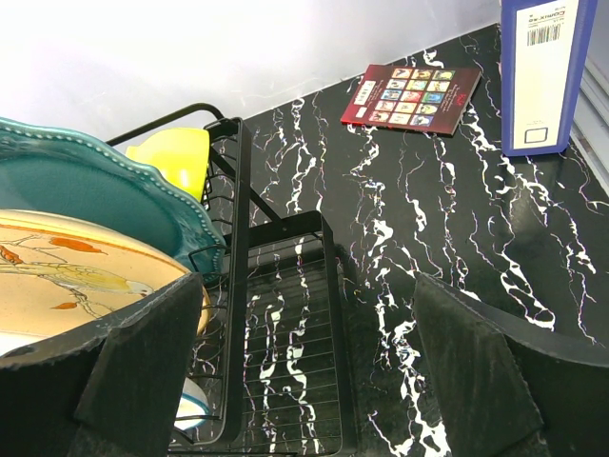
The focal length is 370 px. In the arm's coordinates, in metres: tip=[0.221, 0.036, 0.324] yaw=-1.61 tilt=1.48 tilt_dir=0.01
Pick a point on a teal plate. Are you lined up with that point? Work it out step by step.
Teal plate: pixel (64, 171)
Spot straight below the gripper: (428, 405)
Offset right in the picture ≈ -0.144 m
Offset up in the picture ≈ 0.087 m
Picture right, in the arm's axes = (cos(yaw), sin(yaw)) = (cos(-1.61), sin(-1.61)) = (-0.039, -0.999)
Picture up, in the arm's axes = (-sin(yaw), cos(yaw)) = (0.999, -0.039)
Move = offset right × picture right + offset up × picture up = -0.144 × (-0.039, -0.999) + 0.087 × (0.999, -0.039) = (0.093, 0.140) m
Target = tip + move = (0.221, 0.036) + (0.093, 0.140) = (0.314, 0.176) m
Distance to move = √(0.093² + 0.140²) = 0.168 m
Lined up (within 0.02 m)? 0.168 ≥ 0.02, so no
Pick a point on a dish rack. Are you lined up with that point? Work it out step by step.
Dish rack: pixel (269, 366)
Spot straight below the gripper: (428, 405)
Offset right in the picture ≈ -0.188 m
Offset up in the picture ≈ 0.059 m
Picture right, in the arm's axes = (cos(yaw), sin(yaw)) = (cos(-1.61), sin(-1.61)) = (-0.039, -0.999)
Picture up, in the arm's axes = (-sin(yaw), cos(yaw)) = (0.999, -0.039)
Move = offset right × picture right + offset up × picture up = -0.188 × (-0.039, -0.999) + 0.059 × (0.999, -0.039) = (0.066, 0.186) m
Target = tip + move = (0.221, 0.036) + (0.066, 0.186) = (0.287, 0.222) m
Distance to move = √(0.066² + 0.186²) = 0.197 m
Lined up (within 0.02 m)? 0.197 ≥ 0.02, so no
